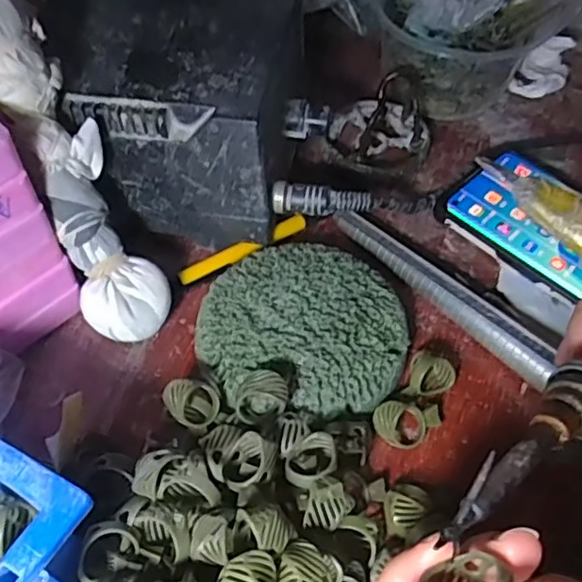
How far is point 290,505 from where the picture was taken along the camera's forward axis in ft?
0.809

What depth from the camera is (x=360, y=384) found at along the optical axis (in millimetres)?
290

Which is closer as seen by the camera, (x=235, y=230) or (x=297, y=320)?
(x=297, y=320)

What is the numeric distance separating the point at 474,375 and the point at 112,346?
190mm

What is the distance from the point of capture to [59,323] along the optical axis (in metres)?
0.322

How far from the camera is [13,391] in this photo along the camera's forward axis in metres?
0.292

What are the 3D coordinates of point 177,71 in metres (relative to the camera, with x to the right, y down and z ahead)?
(-0.055, -0.102, 0.316)

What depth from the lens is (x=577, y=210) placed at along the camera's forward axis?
0.759 ft

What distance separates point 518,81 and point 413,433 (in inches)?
11.38

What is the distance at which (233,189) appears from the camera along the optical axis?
1.056 feet

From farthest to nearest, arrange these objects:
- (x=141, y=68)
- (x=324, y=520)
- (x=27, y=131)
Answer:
(x=141, y=68)
(x=27, y=131)
(x=324, y=520)

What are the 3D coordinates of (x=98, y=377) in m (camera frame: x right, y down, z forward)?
(-0.099, 0.047, 0.309)

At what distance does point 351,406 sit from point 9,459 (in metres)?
0.152

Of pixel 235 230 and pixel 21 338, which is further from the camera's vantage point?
pixel 235 230

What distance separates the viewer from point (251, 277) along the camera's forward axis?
32.2 cm

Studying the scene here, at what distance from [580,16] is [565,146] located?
9.5cm

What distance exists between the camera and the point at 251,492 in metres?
0.234

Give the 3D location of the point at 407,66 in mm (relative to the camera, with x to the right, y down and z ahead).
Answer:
(73, -136, 419)

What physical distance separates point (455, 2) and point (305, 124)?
120 millimetres

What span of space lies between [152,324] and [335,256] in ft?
0.338

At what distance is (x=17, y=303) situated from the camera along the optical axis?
297 millimetres

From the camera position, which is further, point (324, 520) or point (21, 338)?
point (21, 338)

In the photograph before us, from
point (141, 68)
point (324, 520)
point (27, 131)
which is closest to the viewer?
point (324, 520)
